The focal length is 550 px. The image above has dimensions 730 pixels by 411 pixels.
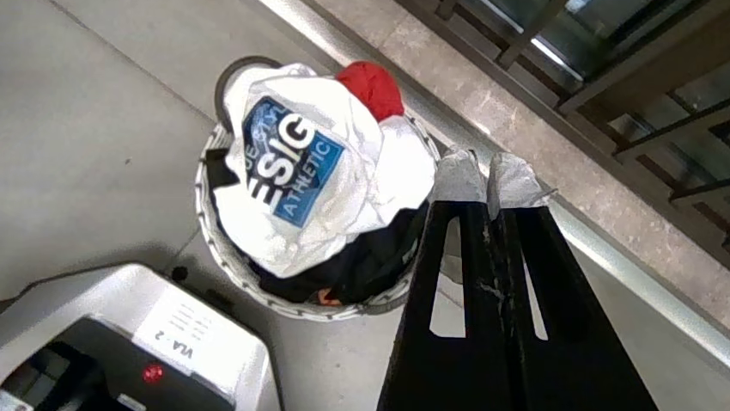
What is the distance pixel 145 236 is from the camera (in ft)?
3.662

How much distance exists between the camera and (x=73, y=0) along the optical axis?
3.673ft

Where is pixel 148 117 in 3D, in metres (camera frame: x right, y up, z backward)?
(-0.413, 0.171, -1.119)

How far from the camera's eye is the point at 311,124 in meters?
0.713

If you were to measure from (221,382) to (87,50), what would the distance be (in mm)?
694

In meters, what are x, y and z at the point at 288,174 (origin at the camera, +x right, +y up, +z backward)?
(-0.096, 0.040, -0.722)

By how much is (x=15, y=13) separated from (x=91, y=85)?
0.628ft

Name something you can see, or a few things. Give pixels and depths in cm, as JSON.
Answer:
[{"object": "garment", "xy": [313, 174], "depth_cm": 71.9}, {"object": "single laundry basket", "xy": [228, 259], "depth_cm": 82.8}, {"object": "floor", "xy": [15, 91], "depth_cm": 111.4}]

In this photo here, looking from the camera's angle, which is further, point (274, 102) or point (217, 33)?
point (217, 33)

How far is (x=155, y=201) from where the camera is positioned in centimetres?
111.8

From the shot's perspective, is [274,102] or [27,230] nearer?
[274,102]

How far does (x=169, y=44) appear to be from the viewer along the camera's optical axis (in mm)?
1120

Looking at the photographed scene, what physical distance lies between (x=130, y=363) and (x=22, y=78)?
60.7 centimetres

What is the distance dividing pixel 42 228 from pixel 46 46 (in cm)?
34.4

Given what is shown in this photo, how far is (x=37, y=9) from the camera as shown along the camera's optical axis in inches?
44.01

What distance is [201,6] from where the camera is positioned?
1.119 m

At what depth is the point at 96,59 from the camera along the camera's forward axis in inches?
44.02
